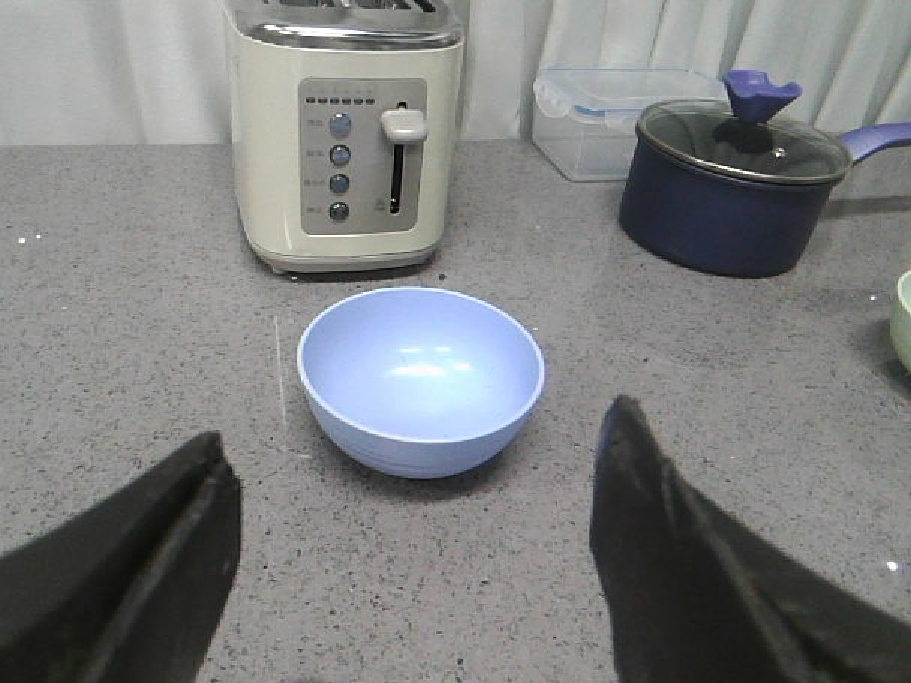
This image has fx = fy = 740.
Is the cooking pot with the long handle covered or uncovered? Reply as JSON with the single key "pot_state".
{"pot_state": "covered"}
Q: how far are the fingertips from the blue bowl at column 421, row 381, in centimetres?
roughly 33.7 cm
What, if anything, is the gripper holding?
The gripper isn't holding anything.
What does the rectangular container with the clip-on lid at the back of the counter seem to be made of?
It seems to be made of clear plastic.
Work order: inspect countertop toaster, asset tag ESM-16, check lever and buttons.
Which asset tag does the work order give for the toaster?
The work order gives the asset tag ESM-16.
